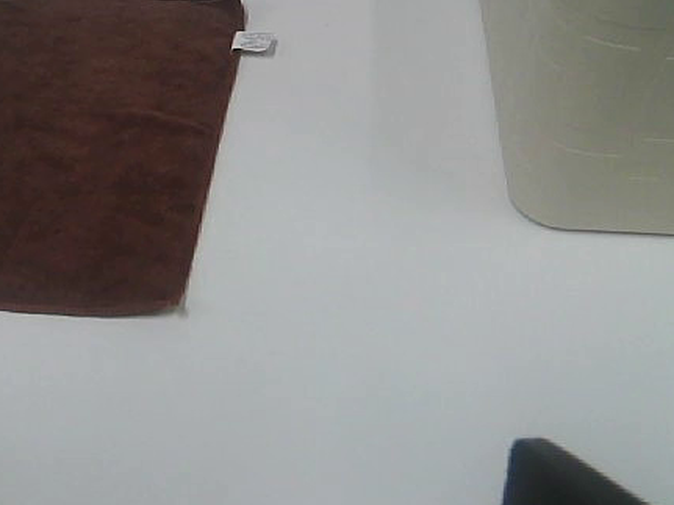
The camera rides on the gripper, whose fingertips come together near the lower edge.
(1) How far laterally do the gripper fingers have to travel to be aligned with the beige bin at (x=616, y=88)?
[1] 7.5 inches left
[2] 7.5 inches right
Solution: 2
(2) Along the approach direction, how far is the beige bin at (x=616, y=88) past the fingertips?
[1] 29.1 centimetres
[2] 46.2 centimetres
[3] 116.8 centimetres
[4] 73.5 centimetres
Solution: 1
